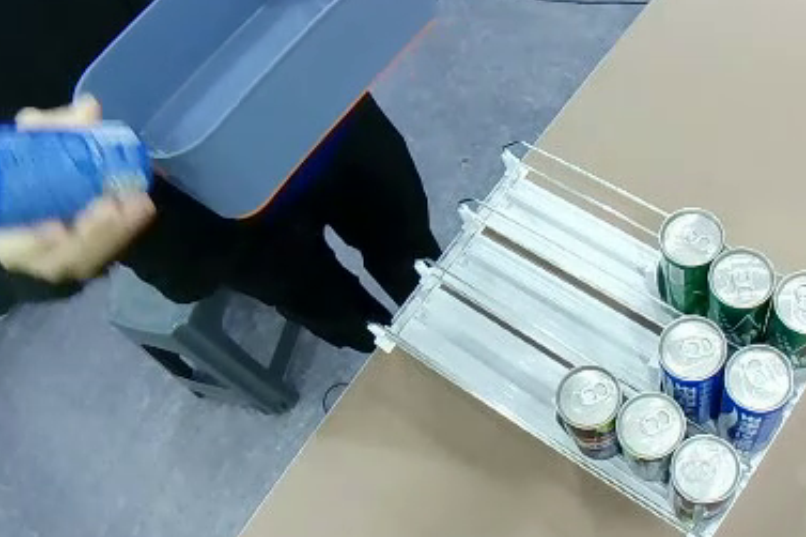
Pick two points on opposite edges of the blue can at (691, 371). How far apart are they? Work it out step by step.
Actual span: about 4.4 cm
Opposite edges: (661, 371), (721, 371)
Apparent span = 721 - 661 = 60 px
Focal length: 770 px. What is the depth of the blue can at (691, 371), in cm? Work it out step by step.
Depth = focal length * actual span / apparent span = 770 * 4.4 / 60 = 56.5 cm
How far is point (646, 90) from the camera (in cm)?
81.0
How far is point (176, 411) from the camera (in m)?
1.842
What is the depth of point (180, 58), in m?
0.601
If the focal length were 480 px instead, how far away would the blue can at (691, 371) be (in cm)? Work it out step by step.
Depth = focal length * actual span / apparent span = 480 * 4.4 / 60 = 35.2 cm
